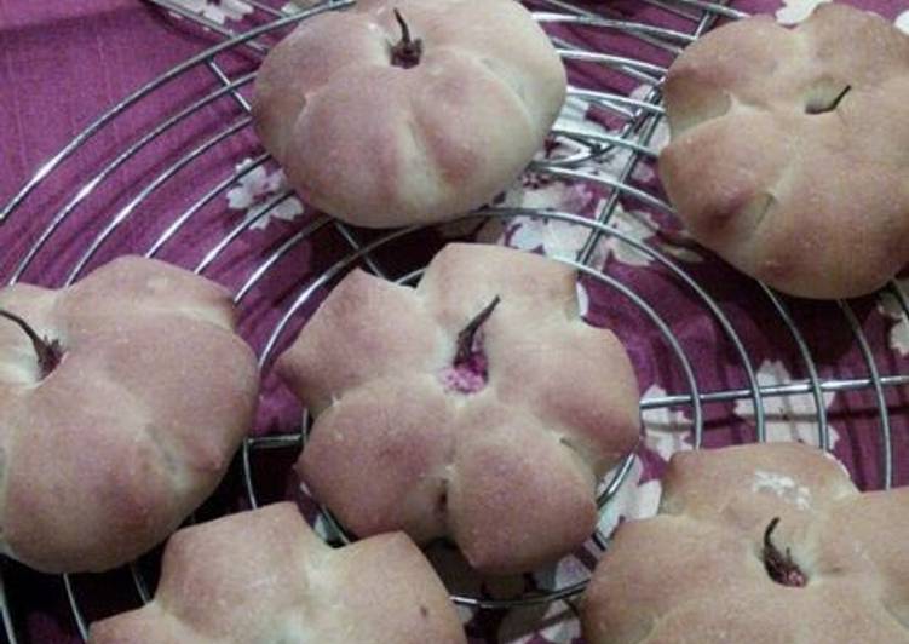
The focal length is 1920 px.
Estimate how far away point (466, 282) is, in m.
0.47
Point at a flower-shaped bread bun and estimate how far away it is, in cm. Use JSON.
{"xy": [465, 407], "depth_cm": 44.9}
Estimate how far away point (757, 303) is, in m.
0.50
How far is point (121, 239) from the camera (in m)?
0.52
